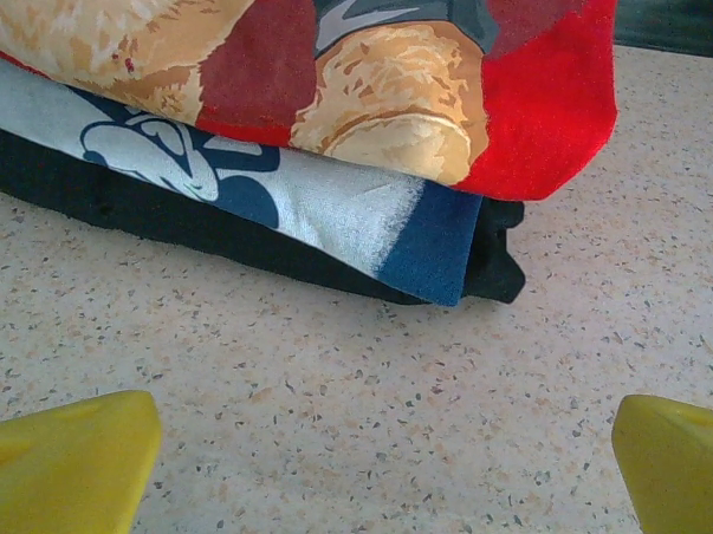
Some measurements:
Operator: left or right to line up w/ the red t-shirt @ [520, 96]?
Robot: Right.
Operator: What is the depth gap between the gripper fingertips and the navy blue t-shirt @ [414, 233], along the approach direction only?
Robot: Around 7.3 centimetres.
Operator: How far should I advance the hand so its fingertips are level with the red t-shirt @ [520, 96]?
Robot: Around 7.4 centimetres.
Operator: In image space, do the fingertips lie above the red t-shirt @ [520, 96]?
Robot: No.
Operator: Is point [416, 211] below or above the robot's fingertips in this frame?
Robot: Above.
